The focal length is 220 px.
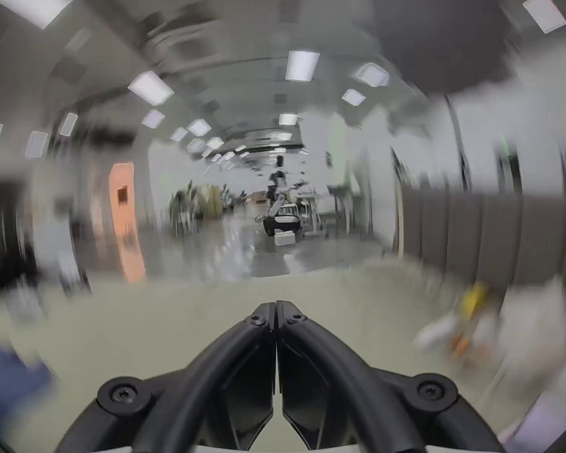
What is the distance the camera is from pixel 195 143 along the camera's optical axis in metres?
5.315

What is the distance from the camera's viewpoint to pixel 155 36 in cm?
183.3

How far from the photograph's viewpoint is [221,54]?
2.666 m

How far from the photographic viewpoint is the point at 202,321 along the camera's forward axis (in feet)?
1.988

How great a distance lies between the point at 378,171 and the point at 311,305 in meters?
2.633

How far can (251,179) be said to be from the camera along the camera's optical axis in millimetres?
5540

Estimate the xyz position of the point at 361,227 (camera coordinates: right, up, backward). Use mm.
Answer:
(1424, -38, -3805)

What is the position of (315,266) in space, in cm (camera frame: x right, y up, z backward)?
(37.2, -45.3, -243.9)

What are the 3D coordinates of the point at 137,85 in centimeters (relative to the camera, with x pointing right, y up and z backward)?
(-281.0, 266.5, -295.6)

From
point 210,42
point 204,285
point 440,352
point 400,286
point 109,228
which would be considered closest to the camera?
point 440,352

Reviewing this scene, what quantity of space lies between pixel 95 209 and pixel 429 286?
759.8 cm

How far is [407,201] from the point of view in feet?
3.036

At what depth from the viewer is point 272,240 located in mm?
3866

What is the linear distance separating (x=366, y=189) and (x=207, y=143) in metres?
4.270

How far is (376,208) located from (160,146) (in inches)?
218.85

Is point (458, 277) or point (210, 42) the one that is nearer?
point (458, 277)

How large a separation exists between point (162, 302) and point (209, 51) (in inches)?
140.81

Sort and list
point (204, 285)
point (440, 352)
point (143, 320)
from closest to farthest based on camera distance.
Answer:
point (440, 352) < point (143, 320) < point (204, 285)

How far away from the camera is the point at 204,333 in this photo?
54.7cm

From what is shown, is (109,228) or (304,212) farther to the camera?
(109,228)

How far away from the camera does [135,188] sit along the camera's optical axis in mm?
5119

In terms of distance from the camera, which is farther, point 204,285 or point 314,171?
point 314,171

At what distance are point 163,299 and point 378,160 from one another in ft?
9.527
